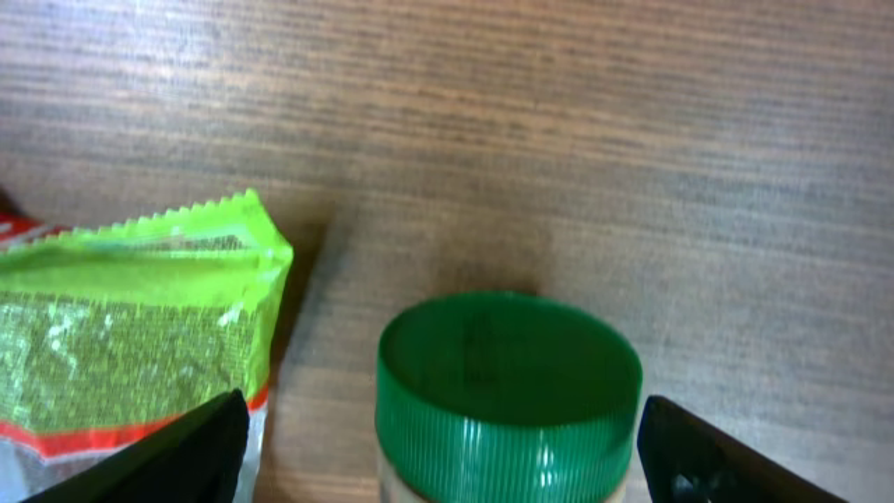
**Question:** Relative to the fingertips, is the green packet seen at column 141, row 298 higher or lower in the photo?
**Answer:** higher

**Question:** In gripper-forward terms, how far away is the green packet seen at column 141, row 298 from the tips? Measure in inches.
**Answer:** approx. 1.0 inches

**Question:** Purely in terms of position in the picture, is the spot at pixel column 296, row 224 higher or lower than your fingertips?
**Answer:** higher

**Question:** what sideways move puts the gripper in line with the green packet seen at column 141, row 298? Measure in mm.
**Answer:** 75 millimeters to the left

